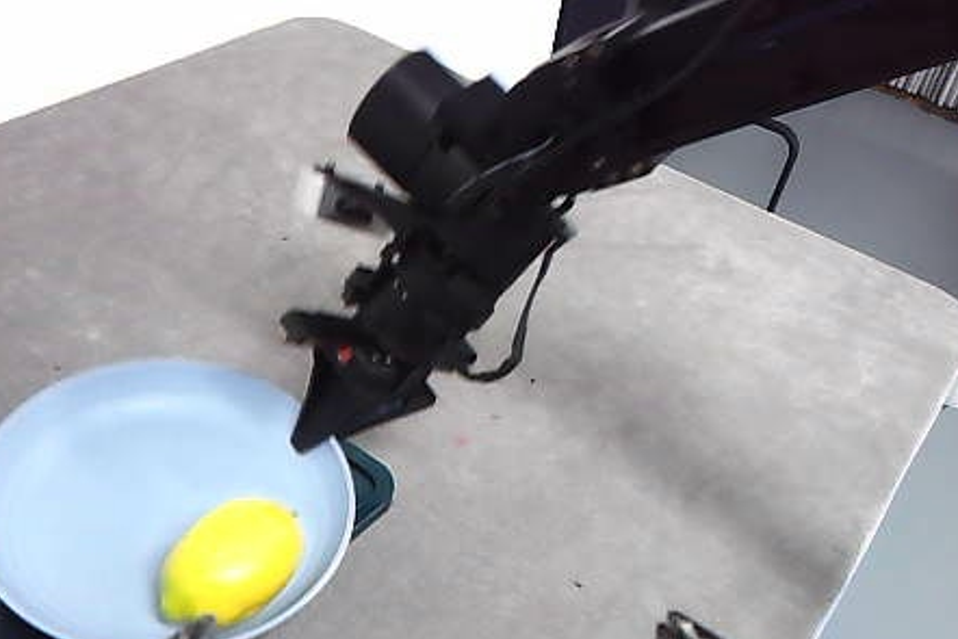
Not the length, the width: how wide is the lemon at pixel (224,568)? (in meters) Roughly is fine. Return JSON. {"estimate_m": 0.08}
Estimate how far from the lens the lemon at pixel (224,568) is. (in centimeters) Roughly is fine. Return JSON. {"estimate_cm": 50}
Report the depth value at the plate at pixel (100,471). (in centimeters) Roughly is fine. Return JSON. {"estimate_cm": 60}
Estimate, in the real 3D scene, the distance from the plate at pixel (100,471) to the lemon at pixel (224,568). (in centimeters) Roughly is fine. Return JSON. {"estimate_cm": 14}
